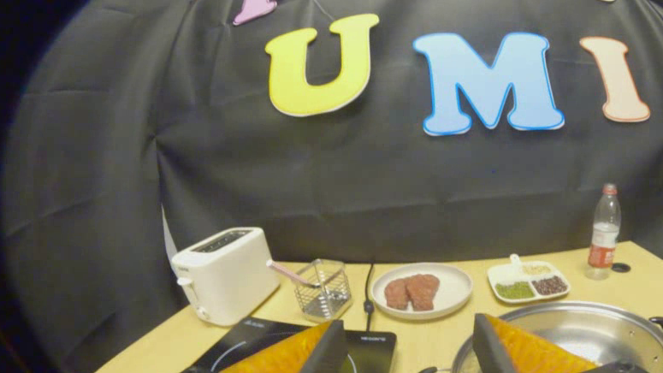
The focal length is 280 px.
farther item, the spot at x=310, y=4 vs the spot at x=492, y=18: the spot at x=310, y=4
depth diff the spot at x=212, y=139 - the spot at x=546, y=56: 380 mm
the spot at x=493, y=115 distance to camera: 546 mm
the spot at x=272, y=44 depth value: 761 mm
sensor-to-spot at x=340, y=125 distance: 692 mm
